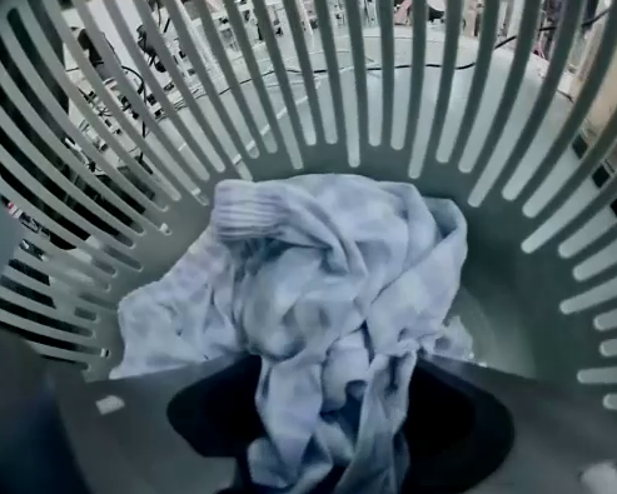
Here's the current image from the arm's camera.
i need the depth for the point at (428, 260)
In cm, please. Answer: Roughly 8.6 cm from the viewpoint.
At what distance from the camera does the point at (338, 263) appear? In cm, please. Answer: 9.2 cm from the camera.
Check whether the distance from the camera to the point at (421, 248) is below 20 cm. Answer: Yes
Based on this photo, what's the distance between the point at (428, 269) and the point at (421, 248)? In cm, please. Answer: ~1.2 cm
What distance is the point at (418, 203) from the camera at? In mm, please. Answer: I'd estimate 96 mm.
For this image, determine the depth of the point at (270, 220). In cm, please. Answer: Somewhere near 10.3 cm.
